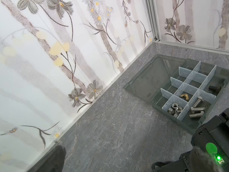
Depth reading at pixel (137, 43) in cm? 82.5 centimetres or so.
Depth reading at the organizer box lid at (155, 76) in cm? 64.3 centimetres or so.
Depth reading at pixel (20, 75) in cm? 51.3 centimetres or so.
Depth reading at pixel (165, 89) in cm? 55.8 centimetres or so.
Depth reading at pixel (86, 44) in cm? 62.5 centimetres or so.
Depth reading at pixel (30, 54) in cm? 50.8 centimetres or so.
